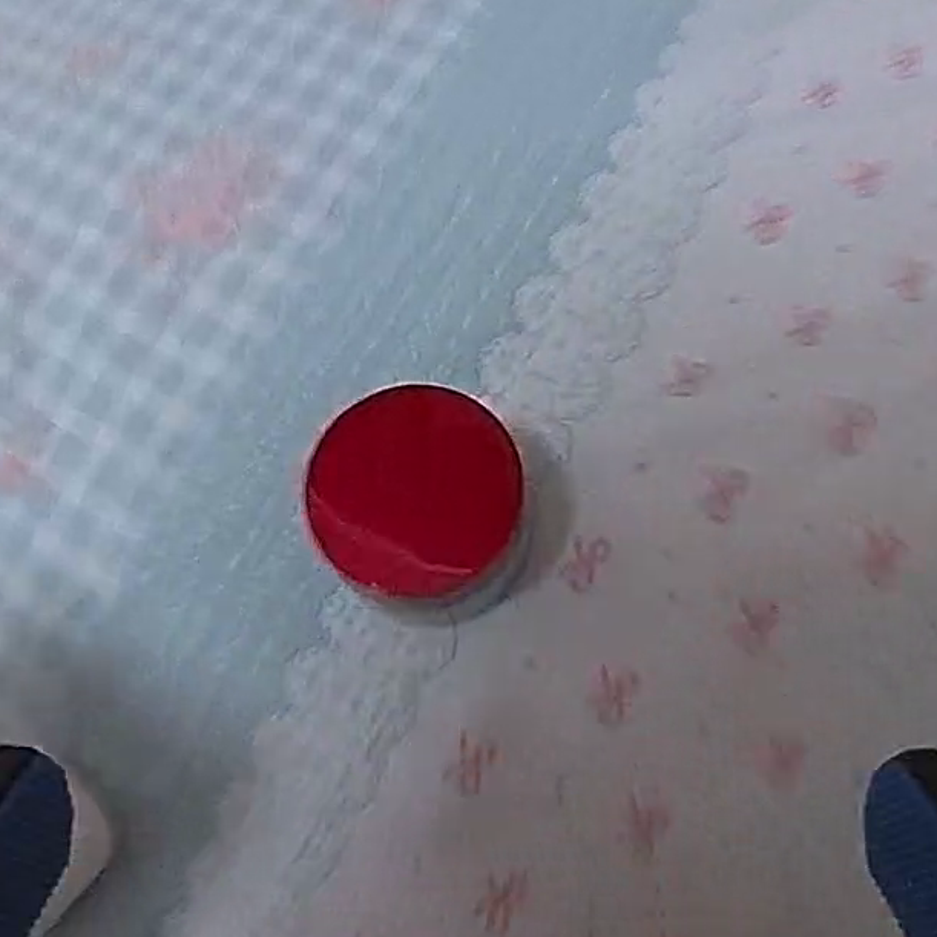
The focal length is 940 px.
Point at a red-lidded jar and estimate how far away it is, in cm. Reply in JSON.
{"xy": [413, 479], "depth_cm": 20.7}
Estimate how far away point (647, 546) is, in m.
0.227
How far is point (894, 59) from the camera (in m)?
0.260
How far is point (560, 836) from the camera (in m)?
0.209
